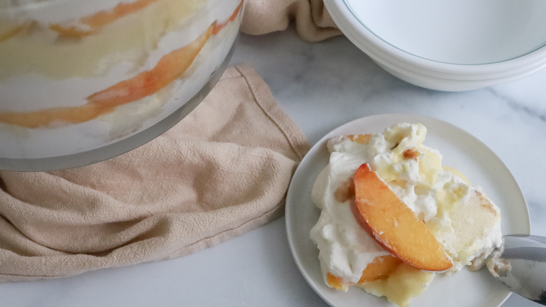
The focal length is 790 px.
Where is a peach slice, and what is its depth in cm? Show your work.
Position in the image: (395, 223)
Endpoints: (354, 176), (439, 270)
Size in pixels = sqrt((439 - 354)^2 + (270 - 176)^2) = 127 px
Real size ≈ 6.3 cm
Depth = focal length * real size / size in pixels = 790 * 6.3 / 127 = 39.2 cm
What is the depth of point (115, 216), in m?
0.427
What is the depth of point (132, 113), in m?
0.340
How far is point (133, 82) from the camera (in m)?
0.325
